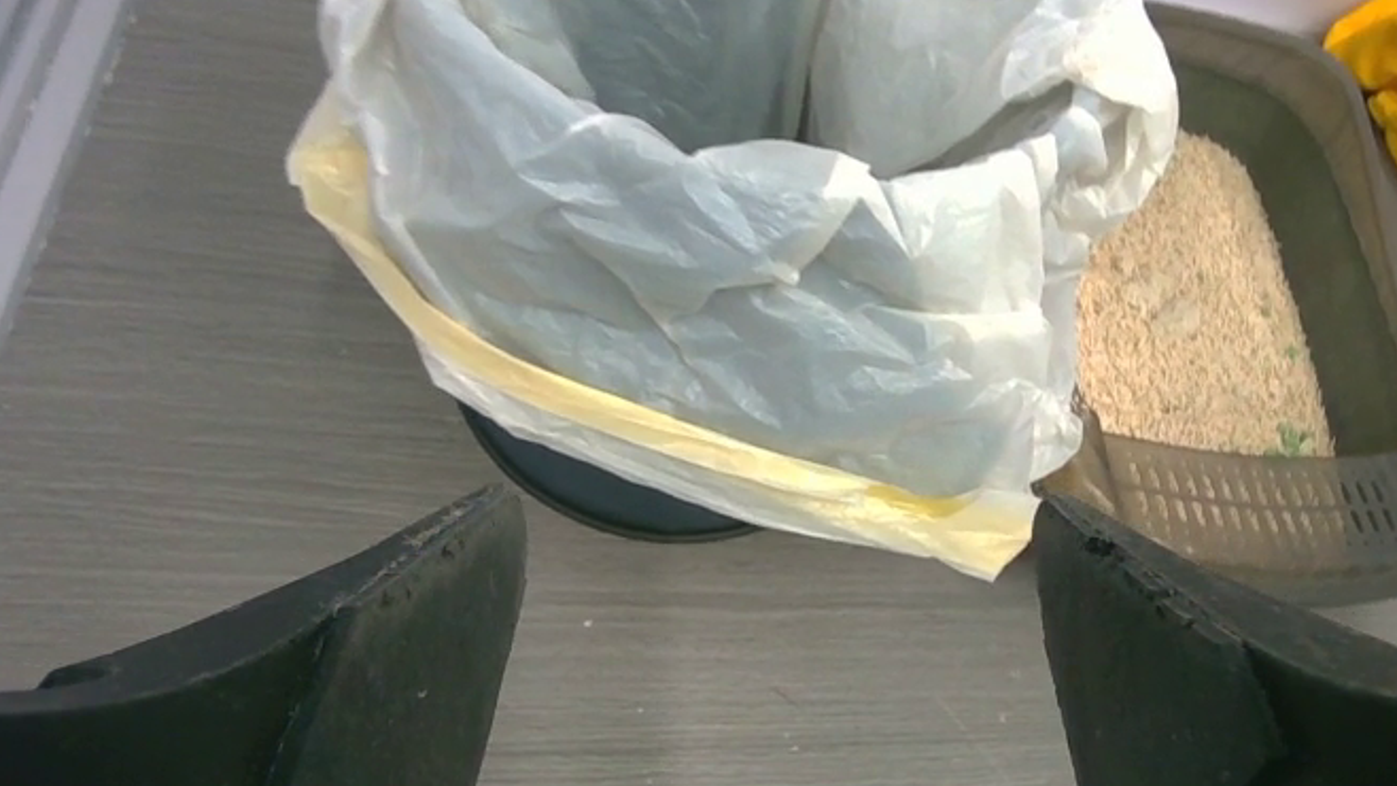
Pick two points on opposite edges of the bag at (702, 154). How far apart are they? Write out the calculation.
Real size ~ 21.7 cm
Edge pixels: (331, 71), (1089, 242)
Size in pixels = sqrt((1089 - 331)**2 + (242 - 71)**2) = 777 px
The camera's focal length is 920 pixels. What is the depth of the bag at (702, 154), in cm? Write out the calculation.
Depth = focal length * real size / size in pixels = 920 * 21.7 / 777 = 25.7 cm
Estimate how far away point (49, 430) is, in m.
0.399
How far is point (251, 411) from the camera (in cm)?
42.3
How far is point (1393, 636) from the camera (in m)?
0.514
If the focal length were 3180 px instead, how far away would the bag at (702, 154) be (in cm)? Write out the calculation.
Depth = focal length * real size / size in pixels = 3180 * 21.7 / 777 = 88.8 cm
